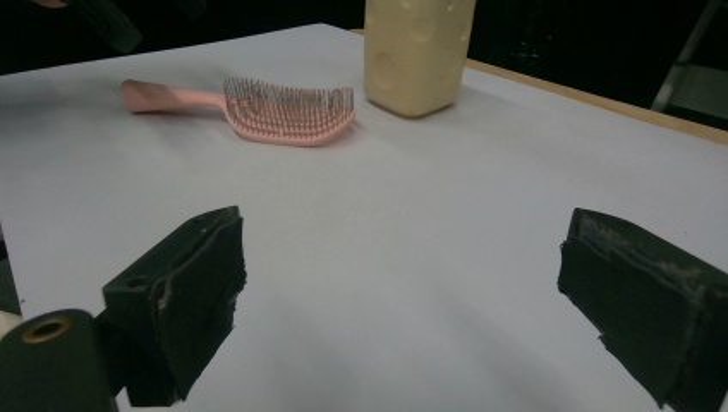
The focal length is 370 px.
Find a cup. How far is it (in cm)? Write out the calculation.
Location: (416, 52)
Edge pixels: (364, 59), (466, 59)
Size in the image = 466 - 364 = 102 px
Actual size ≈ 9.7 cm
Depth = focal length * actual size / size in the image = 370 * 9.7 / 102 = 35.2 cm
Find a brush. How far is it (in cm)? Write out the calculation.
Location: (275, 107)
Edge pixels: (123, 97), (350, 119)
Size in the image = sqrt((350 - 123)^2 + (119 - 97)^2) = 228 px
Actual size ≈ 21.6 cm
Depth = focal length * actual size / size in the image = 370 * 21.6 / 228 = 35.1 cm
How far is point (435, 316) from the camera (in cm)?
18.7
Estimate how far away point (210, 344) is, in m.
0.074
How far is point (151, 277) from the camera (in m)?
0.060
